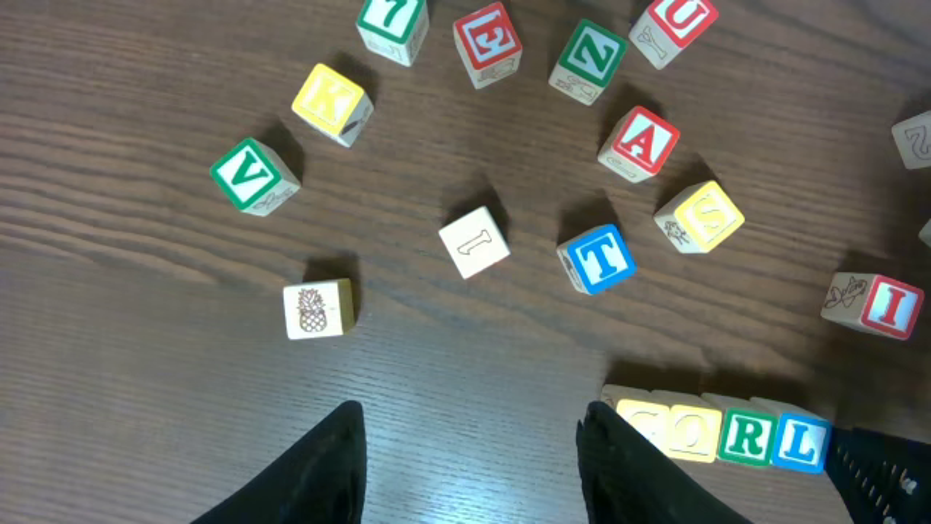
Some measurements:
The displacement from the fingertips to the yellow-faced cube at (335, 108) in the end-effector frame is 2.8 in to the left, 1.4 in up and 7.7 in forward.
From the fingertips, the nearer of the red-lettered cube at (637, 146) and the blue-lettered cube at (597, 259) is the blue-lettered cube.
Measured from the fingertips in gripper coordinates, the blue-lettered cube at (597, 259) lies 2.8 in to the right, 1.6 in down and 6.4 in forward.
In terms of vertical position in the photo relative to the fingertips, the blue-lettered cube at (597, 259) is further up.
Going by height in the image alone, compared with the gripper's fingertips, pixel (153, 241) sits higher.
